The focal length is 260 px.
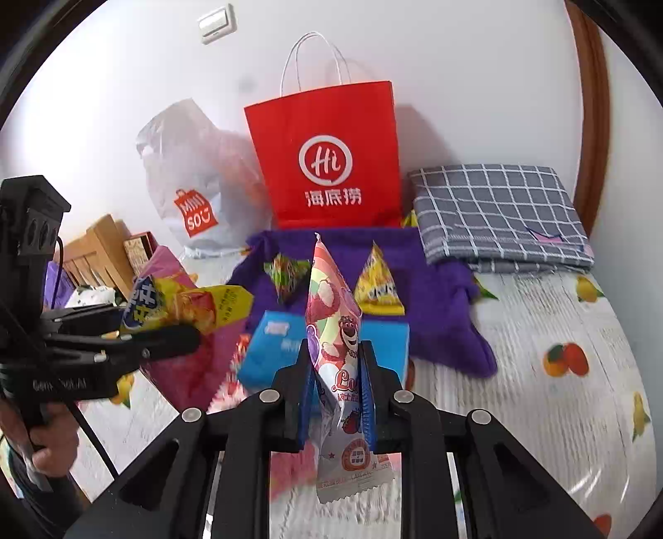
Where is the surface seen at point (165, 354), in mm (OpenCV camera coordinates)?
(-95, 40, 114)

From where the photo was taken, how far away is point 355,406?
0.303ft

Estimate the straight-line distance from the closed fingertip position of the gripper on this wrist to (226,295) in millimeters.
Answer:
89

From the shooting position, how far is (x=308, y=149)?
35.5cm

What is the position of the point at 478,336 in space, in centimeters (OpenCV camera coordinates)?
(16.7, 6.3, 26.2)

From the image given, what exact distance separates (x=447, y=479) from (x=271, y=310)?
0.334m

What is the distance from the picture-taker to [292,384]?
0.276 feet

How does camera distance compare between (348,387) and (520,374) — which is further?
(520,374)

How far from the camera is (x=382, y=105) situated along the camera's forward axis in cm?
29.3

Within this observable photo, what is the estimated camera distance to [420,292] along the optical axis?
0.337 m

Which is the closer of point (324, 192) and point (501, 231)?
point (501, 231)

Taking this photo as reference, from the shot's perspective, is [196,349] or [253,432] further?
[196,349]

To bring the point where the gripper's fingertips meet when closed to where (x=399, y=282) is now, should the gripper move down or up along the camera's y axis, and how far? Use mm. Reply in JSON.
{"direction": "up", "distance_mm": 36}

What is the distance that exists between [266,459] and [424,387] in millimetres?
224

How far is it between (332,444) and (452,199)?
0.429 m

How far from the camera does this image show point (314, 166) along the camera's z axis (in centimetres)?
37.5

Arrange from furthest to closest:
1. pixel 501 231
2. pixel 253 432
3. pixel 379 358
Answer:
1. pixel 501 231
2. pixel 379 358
3. pixel 253 432

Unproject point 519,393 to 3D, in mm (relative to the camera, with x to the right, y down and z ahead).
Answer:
(196, 120, 203)

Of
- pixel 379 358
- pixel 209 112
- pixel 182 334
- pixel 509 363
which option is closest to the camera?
pixel 182 334

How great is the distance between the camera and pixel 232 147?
41.0 cm

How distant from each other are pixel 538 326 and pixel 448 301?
0.452 ft

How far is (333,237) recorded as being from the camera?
436 millimetres

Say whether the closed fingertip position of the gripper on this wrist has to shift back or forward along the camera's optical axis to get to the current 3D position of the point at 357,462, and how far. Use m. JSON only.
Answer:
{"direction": "back", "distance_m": 0.047}

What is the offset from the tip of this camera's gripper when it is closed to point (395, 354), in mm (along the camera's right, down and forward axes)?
(50, 26, 83)

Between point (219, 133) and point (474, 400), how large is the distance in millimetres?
560

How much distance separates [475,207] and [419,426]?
41.7 centimetres

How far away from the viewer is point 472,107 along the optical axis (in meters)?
0.356
